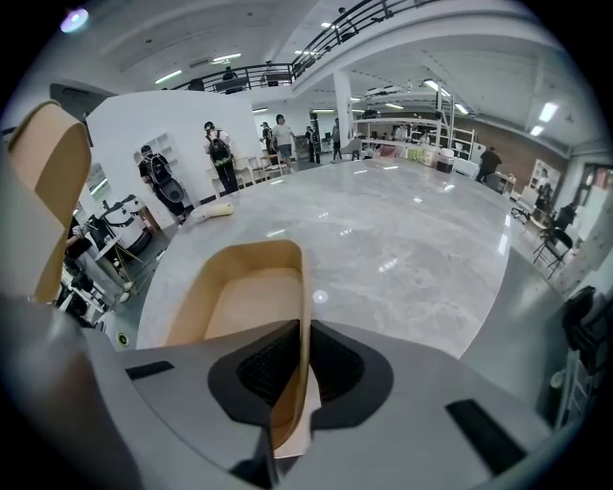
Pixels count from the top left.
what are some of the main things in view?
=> tan container, marble-look table, people, gripper, railing
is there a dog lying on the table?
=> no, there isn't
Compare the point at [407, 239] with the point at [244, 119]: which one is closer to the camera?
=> the point at [407, 239]
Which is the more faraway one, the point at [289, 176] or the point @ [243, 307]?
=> the point at [289, 176]
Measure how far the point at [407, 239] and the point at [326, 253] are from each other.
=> ~4.8 in
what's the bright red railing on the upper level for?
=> the railing up there is black, not red, and it runs along the edge of the upper level.
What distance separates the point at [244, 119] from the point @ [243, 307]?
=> ~153.1 in
